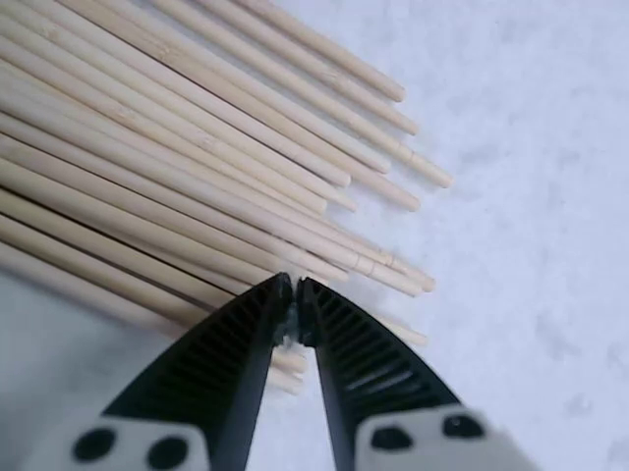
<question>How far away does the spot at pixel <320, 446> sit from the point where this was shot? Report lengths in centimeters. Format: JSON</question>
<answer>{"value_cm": 15.6}</answer>
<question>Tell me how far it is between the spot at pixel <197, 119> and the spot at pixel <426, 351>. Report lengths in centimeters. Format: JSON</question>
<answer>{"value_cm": 12.3}</answer>
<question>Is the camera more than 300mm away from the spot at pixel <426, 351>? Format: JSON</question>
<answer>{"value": false}</answer>
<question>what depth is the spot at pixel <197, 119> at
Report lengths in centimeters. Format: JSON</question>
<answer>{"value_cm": 14.8}</answer>
